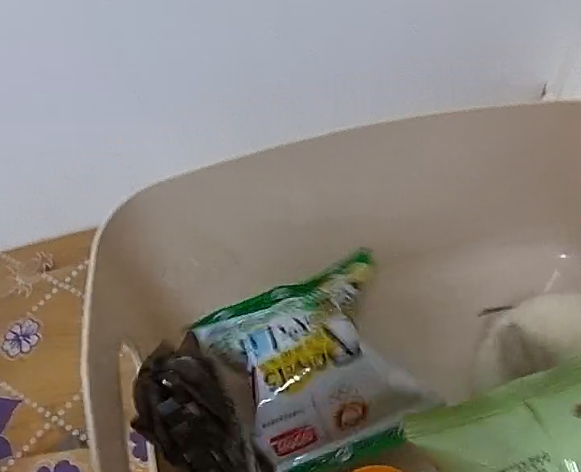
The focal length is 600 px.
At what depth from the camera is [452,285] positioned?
0.33 meters

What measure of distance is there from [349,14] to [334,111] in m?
0.07

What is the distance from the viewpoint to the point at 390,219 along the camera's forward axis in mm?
316

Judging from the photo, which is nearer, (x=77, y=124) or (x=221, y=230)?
(x=221, y=230)

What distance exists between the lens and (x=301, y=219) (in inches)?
12.18

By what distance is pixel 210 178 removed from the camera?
287mm

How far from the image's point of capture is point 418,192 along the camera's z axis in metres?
0.31

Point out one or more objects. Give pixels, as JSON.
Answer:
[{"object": "green snack packet", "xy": [517, 458]}, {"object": "white-green packet", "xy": [317, 370]}]

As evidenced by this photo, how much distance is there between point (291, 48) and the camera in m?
0.37

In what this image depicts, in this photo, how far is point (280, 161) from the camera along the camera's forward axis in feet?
0.95

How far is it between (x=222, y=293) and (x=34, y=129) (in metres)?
0.21

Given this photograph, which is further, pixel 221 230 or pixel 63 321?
pixel 63 321

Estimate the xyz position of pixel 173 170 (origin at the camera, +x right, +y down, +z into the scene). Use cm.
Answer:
(-8.6, -5.0, 44.0)

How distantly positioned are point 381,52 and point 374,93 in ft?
0.10

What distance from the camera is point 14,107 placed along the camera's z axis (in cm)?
39.4

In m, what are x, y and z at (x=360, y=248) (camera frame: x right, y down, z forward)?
(0.038, 0.006, 0.323)

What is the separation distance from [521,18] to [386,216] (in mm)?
165
